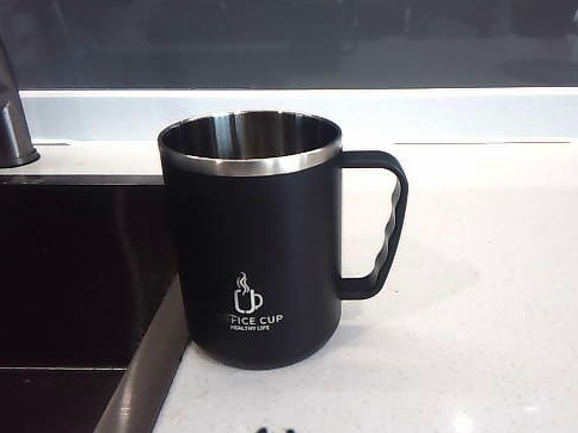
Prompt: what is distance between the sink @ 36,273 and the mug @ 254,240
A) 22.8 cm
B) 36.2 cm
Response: B

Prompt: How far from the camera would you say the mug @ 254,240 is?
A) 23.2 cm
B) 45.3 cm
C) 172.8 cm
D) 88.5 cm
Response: A

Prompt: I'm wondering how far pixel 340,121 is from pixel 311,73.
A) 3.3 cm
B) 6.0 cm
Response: B

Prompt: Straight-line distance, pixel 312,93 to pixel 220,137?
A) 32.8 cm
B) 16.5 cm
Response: A

